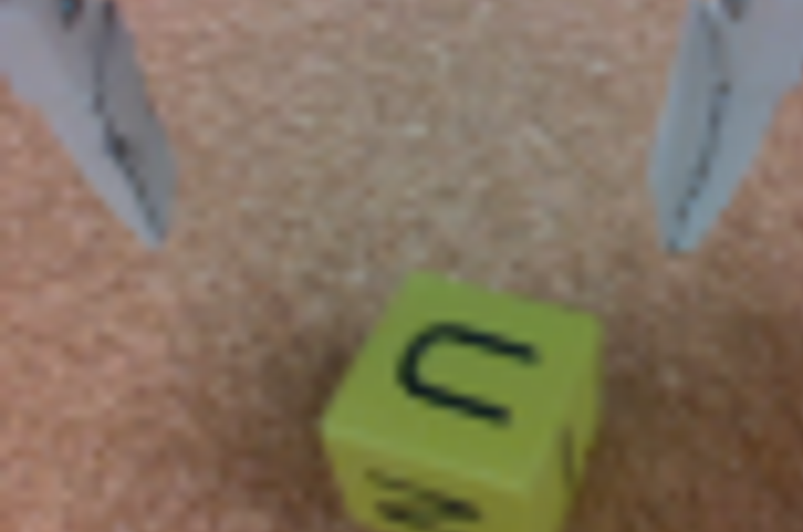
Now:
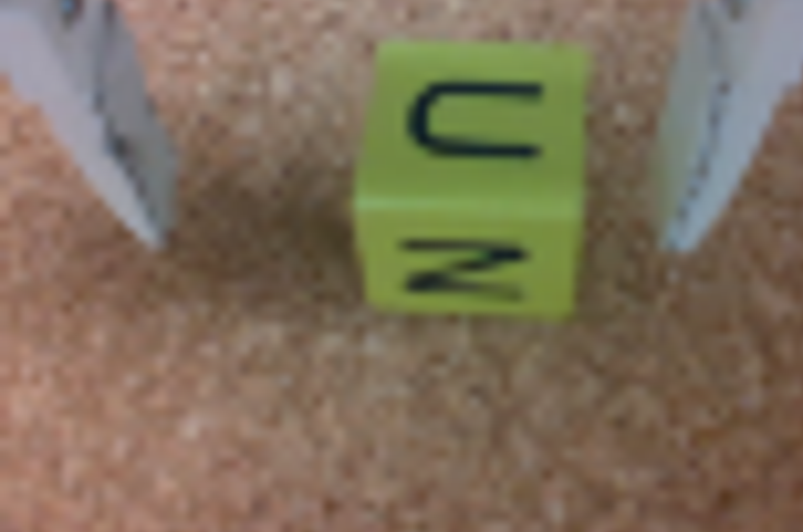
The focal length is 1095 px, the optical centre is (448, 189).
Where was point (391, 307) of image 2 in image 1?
[369, 527]
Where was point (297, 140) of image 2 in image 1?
[343, 334]
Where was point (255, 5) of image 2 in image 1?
[351, 194]
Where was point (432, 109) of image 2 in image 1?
[427, 350]
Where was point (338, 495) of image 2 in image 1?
out of view
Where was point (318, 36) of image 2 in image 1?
[396, 235]
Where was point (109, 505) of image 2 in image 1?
out of view
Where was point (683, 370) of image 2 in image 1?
out of view
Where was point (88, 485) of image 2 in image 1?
out of view
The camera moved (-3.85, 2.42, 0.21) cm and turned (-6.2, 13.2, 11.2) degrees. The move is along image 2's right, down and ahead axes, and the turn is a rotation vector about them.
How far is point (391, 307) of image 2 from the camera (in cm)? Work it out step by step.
In image 1: (369, 527)
Lens distortion: small
Corrected for the turn = (369, 527) rotated by (6.2, -13.2, -11.2) degrees = (172, 445)
Parallax in x = 172 - 391 = -219 px
Pixels from centre = 172 - 448 = -276 px
Depth = (focal length * move right - pixels from centre * move ahead) / parallax = (1095 * (-3.85) - (-276) * 0.21) / (-219) = (-4215.75 - (-57.96)) / (-219) = -4157.79 / (-219) = 19.0 cm
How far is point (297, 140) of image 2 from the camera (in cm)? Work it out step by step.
In image 1: (343, 334)
Lens distortion: small
Corrected for the turn = (343, 334) rotated by (6.2, -13.2, -11.2) degrees = (102, 262)
Parallax in x = 102 - 297 = -195 px
Pixels from centre = 102 - 448 = -346 px
Depth = (focal length * move right - pixels from centre * move ahead) / parallax = (1095 * (-3.85) - (-346) * 0.21) / (-195) = (-4215.75 - (-72.66)) / (-195) = -4143.09 / (-195) = 21.2 cm
